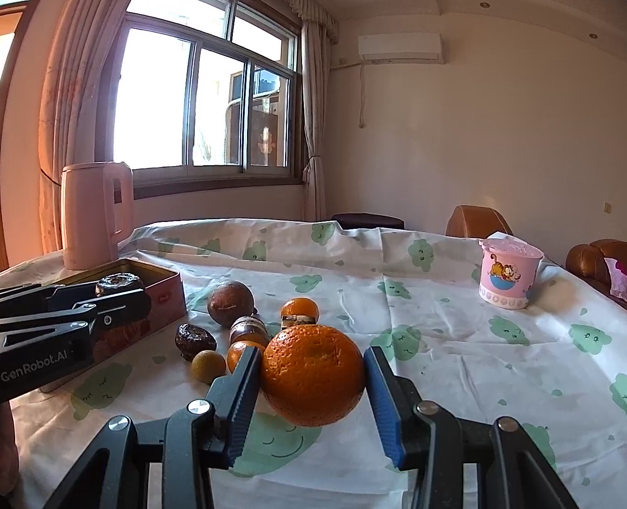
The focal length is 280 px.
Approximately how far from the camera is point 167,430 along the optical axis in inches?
2.20

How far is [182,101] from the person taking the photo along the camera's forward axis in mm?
1387

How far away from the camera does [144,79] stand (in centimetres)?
111.3

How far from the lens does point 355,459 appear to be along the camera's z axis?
127 millimetres

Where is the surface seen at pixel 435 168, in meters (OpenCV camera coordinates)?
(1.066, -0.773, 2.233)

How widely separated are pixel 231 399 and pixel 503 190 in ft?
8.508

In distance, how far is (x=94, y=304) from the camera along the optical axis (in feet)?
0.369

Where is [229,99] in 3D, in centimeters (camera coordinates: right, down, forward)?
(-58.7, -111.8, 172.5)

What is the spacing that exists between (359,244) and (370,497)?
0.393 meters

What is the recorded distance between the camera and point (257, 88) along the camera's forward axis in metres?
1.911

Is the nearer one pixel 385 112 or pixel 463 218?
pixel 463 218

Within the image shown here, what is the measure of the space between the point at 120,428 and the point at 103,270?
355 mm

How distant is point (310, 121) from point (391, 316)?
7.622 ft

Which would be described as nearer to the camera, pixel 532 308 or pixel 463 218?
pixel 532 308

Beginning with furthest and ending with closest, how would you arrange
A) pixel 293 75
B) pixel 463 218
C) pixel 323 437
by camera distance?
pixel 293 75 → pixel 463 218 → pixel 323 437

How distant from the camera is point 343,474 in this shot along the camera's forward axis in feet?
0.382

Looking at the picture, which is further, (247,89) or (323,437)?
(247,89)

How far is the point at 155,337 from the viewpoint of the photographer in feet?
0.788

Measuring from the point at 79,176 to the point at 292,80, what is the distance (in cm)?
228.9

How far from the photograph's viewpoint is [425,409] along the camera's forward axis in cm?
6.7

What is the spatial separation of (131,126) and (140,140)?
0.101m

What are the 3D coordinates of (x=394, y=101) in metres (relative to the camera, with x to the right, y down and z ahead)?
(0.747, -1.436, 2.258)

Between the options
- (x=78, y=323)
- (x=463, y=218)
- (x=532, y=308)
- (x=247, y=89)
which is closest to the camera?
(x=78, y=323)
